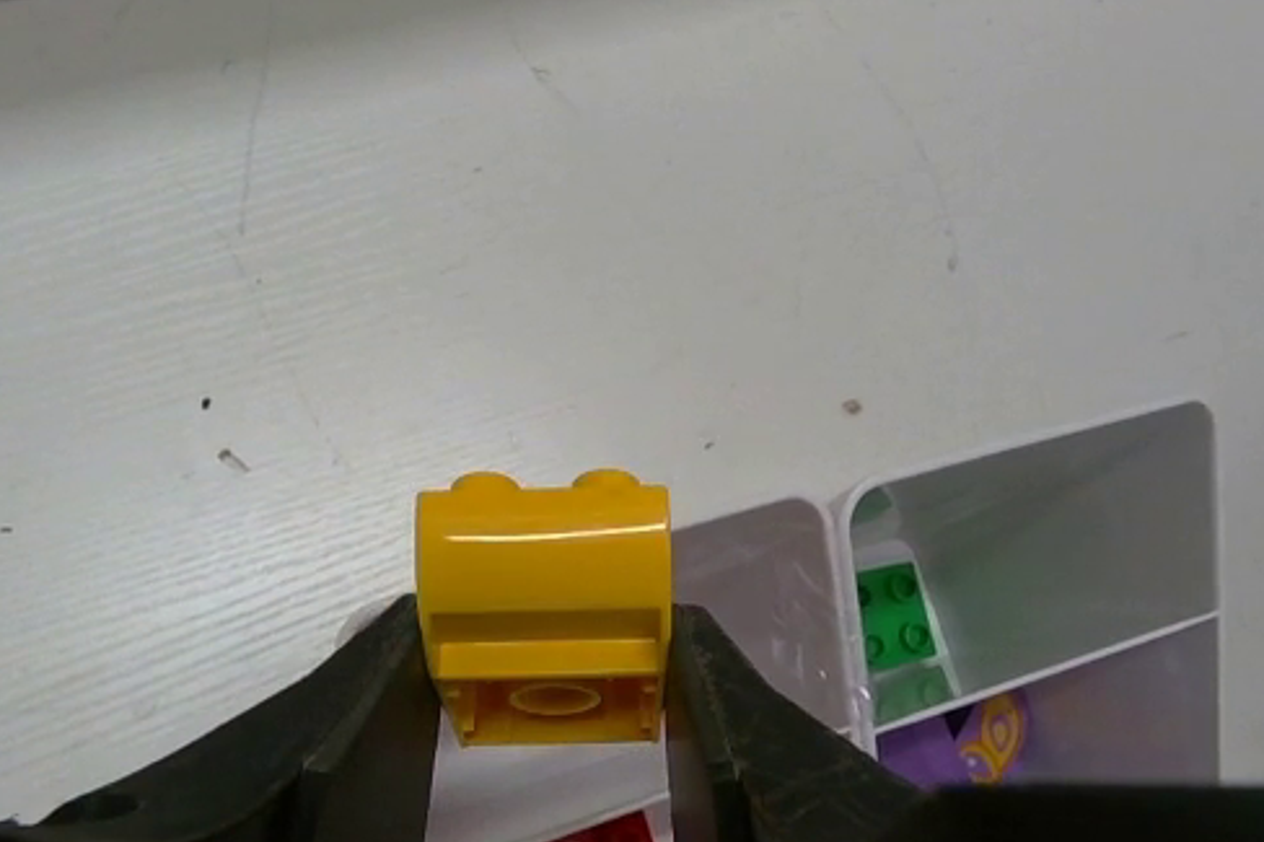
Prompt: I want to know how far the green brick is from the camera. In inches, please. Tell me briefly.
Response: Depth: 12.7 in.

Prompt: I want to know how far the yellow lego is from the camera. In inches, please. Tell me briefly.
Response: Depth: 5.0 in.

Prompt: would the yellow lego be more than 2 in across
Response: Nope.

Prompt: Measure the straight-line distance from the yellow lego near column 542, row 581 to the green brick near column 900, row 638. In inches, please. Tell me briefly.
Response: Best guess: 8.8 in.

